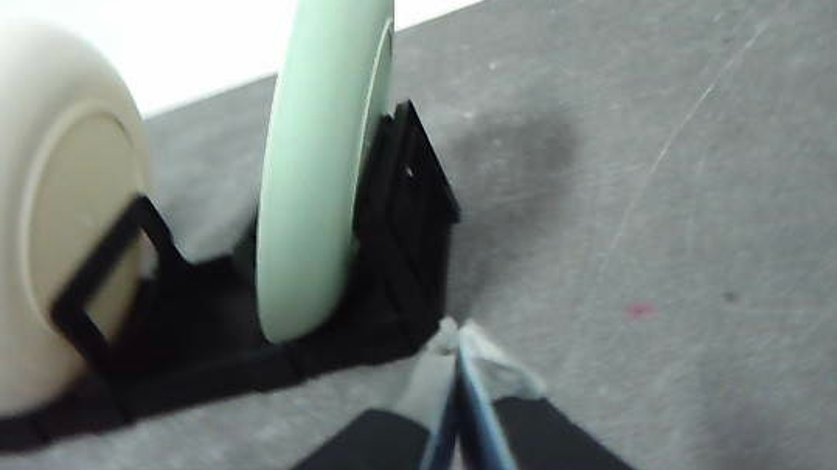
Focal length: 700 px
Estimate how much forward motion is left before the fingertips draw even with the green plate at (325,135). (Unit: millimeters)
=> 136
Going 390 millimeters along the direction the fingers point: short of the cream plate at (36,228) still? Yes or no?
=> no
Please give the horizontal and the vertical move that line up the jaws with the green plate at (325,135). (Unit: millimeters) Use signs: + is right and down.
=> -48, -7
How far sideways must you move the gripper to be aligned with the cream plate at (36,228)? (Unit: millimeters) Count right as positive.
=> -192
